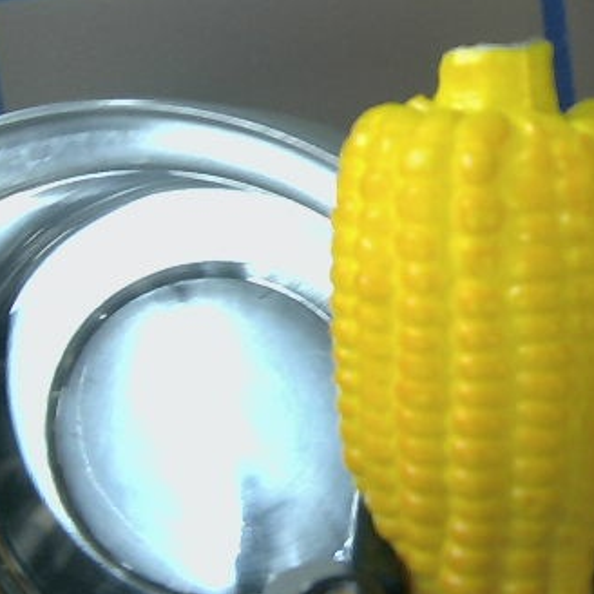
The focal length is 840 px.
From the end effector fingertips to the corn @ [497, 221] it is 7.1cm.
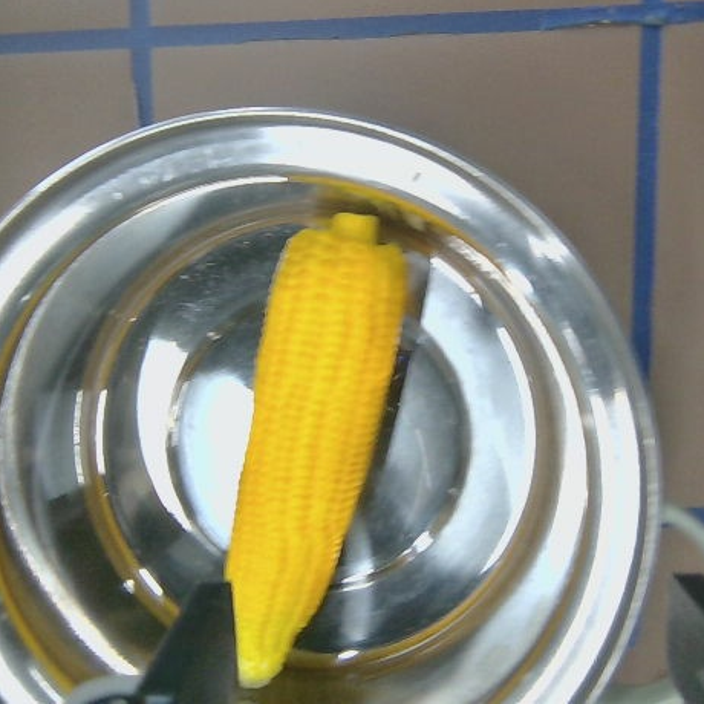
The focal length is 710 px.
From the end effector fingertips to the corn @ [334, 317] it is 13.0cm.
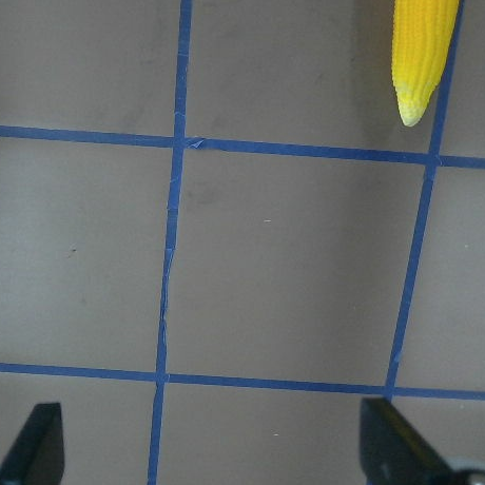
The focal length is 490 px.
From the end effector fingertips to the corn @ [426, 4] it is 37.2cm.
